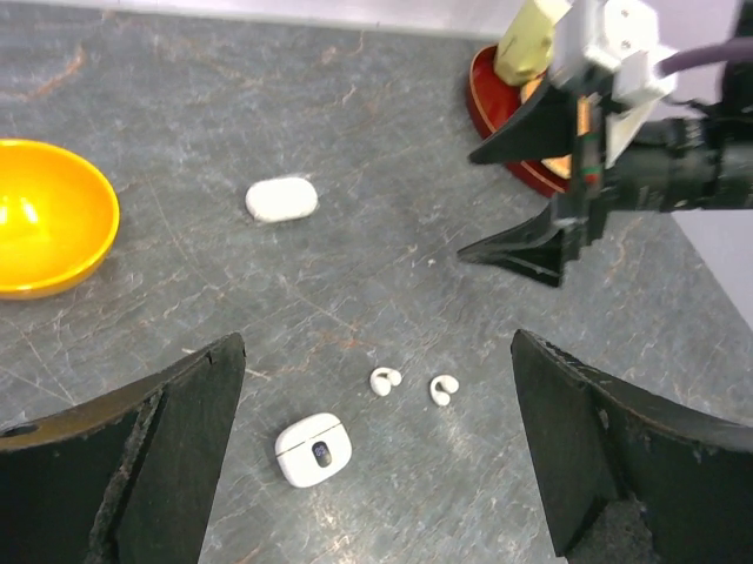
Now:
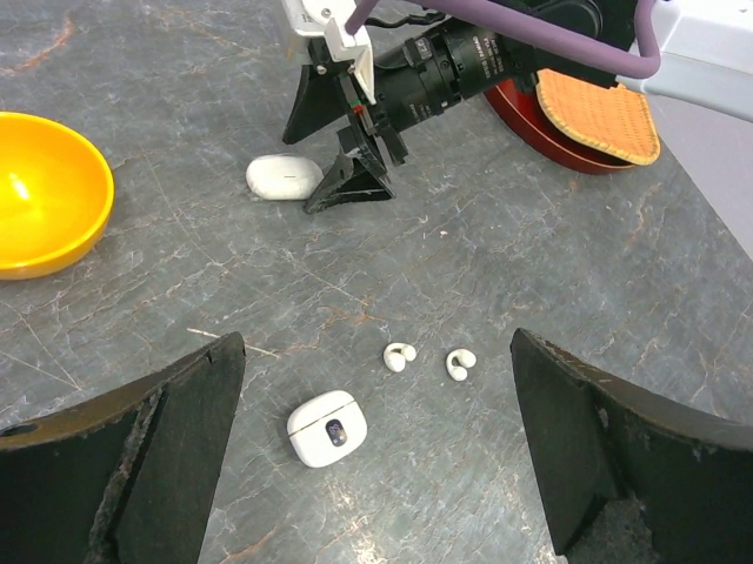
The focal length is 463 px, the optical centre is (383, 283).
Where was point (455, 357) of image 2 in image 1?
[439, 383]
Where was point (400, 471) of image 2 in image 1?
[382, 493]
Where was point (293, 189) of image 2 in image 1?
[291, 212]
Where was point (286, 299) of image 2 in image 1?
[278, 322]
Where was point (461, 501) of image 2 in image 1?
[440, 523]
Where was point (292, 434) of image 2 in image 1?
[279, 454]
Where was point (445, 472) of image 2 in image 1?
[425, 495]
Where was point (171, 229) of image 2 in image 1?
[170, 253]
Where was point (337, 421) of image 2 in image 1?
[323, 443]
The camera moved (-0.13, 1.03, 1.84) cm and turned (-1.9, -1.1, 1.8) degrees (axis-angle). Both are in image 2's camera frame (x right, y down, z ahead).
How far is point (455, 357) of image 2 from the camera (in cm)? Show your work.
In image 1: (439, 383)
Lens distortion: small
Without the rotation = (439, 383) rotated by (1.9, 1.1, -1.8) degrees = (451, 365)
Parallax in y = 365 - 357 = 8 px, too small to triangulate
Depth: about 40.3 cm
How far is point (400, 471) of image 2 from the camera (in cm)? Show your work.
In image 1: (382, 493)
Lens distortion: small
Without the rotation = (382, 493) rotated by (1.9, 1.1, -1.8) degrees = (397, 475)
Parallax in y = 475 - 471 = 4 px, too small to triangulate
Depth: about 34.7 cm
